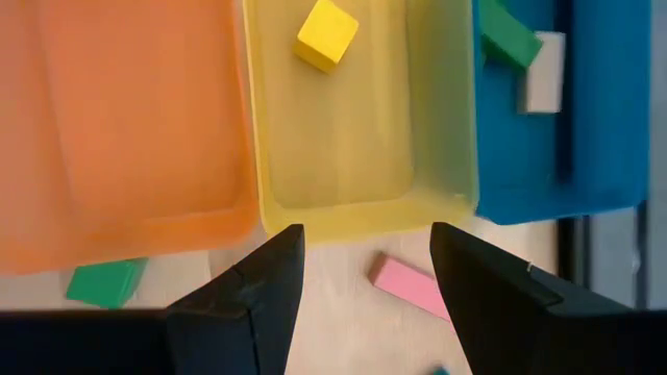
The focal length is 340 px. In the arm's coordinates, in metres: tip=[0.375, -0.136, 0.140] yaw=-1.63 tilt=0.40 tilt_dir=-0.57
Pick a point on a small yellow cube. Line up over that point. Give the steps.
Small yellow cube: at (329, 27)
Where the gripper would land: (307, 211)
Gap right in the image ≈ 0.007 m
Gap up in the image ≈ 0.117 m
Image right, in the arm's axes = (cos(yaw), sin(yaw)) = (cos(-1.63), sin(-1.63)) = (-0.059, -0.998)
Image up, in the arm's axes = (-sin(yaw), cos(yaw)) = (0.998, -0.059)
Move = gap right × image right + gap up × image up = 0.007 × (-0.059, -0.998) + 0.117 × (0.998, -0.059) = (0.116, -0.014) m
New position = tip + move = (0.375, -0.136) + (0.116, -0.014) = (0.491, -0.150) m
Distance to move = √(0.116² + (-0.014)²) = 0.117 m
Lined up already (within 0.02 m)? 0.117 ≥ 0.02, so no
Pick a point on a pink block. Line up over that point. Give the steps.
Pink block: at (409, 282)
Where the gripper would land: (307, 211)
Gap right in the image ≈ 0.076 m
Gap up in the image ≈ -0.055 m
Image right, in the arm's axes = (cos(yaw), sin(yaw)) = (cos(-1.63), sin(-1.63)) = (-0.059, -0.998)
Image up, in the arm's axes = (-sin(yaw), cos(yaw)) = (0.998, -0.059)
Move = gap right × image right + gap up × image up = 0.076 × (-0.059, -0.998) + (-0.055) × (0.998, -0.059) = (-0.059, -0.073) m
New position = tip + move = (0.375, -0.136) + (-0.059, -0.073) = (0.316, -0.209) m
Distance to move = √((-0.059)² + (-0.073)²) = 0.094 m
Lined up already (within 0.02 m)? 0.094 ≥ 0.02, so no
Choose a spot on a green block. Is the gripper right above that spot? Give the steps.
Green block: at (105, 281)
Where the gripper would land: (307, 211)
Gap right in the image ≈ -0.123 m
Gap up in the image ≈ -0.038 m
Image right, in the arm's axes = (cos(yaw), sin(yaw)) = (cos(-1.63), sin(-1.63)) = (-0.059, -0.998)
Image up, in the arm's axes = (-sin(yaw), cos(yaw)) = (0.998, -0.059)
Move = gap right × image right + gap up × image up = -0.123 × (-0.059, -0.998) + (-0.038) × (0.998, -0.059) = (-0.031, 0.125) m
New position = tip + move = (0.375, -0.136) + (-0.031, 0.125) = (0.344, -0.011) m
Distance to move = √((-0.031)² + 0.125²) = 0.129 m
Lined up (within 0.02 m)? 0.129 ≥ 0.02, so no
